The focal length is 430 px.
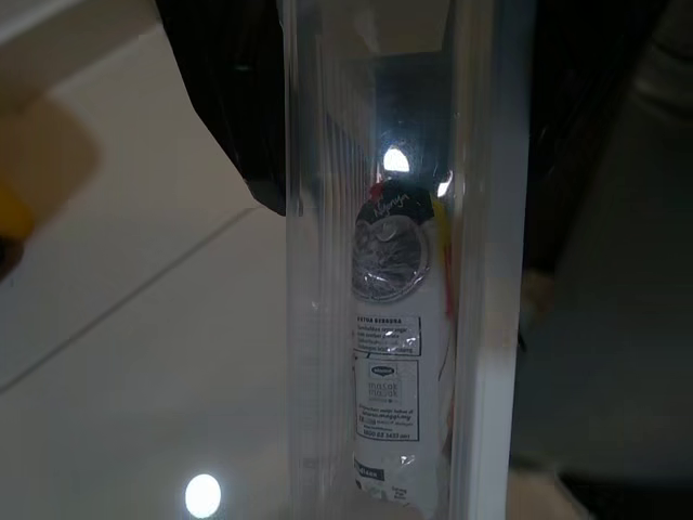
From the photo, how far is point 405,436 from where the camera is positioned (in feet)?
0.38

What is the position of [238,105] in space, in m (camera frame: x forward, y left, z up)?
(0.074, 0.019, 0.028)

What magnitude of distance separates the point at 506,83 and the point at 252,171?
1.91 inches

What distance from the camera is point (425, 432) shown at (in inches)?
4.53

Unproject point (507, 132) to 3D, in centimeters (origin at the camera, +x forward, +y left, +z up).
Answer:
(7.7, -2.9, 2.4)

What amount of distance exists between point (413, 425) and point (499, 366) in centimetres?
3.1

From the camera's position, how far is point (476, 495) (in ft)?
0.35

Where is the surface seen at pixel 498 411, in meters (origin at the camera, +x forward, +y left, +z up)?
(0.102, -0.036, -0.034)

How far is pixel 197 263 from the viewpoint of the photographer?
511 millimetres

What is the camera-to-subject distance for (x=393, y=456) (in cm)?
11.9

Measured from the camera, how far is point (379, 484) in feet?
0.40

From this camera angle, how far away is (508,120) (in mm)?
76

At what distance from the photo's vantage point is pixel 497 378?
0.10 m

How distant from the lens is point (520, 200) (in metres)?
0.08

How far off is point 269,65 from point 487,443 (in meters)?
0.10

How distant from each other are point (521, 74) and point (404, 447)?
0.310 feet
